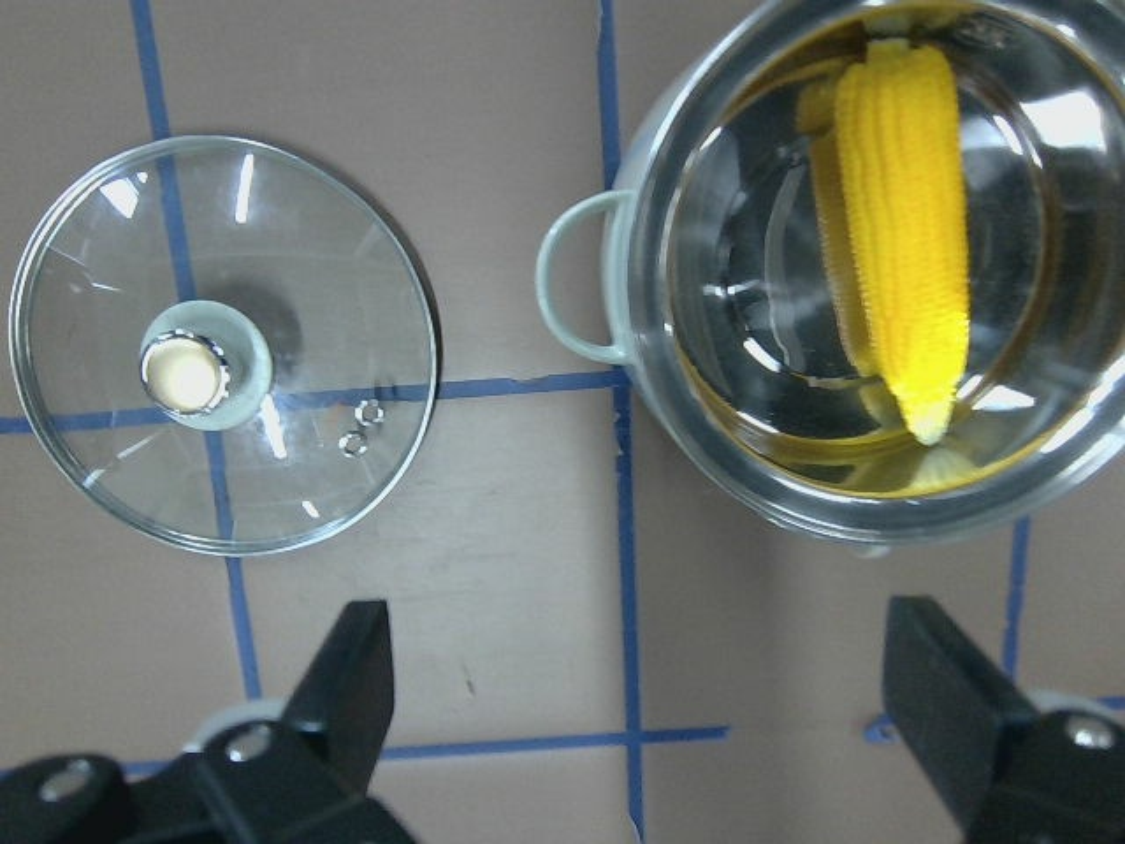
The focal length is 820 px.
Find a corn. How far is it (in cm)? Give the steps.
Position in the image: (897, 101)
Opposite edges: (889, 41), (924, 444)
Size in the image = √((924 - 889)² + (444 - 41)²) = 405 px
True size ≈ 18.3 cm
Depth = focal length · true size / size in the image = 820 · 18.3 / 405 = 37.1 cm
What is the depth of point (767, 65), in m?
0.324
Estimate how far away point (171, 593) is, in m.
0.498
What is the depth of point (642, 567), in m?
0.498
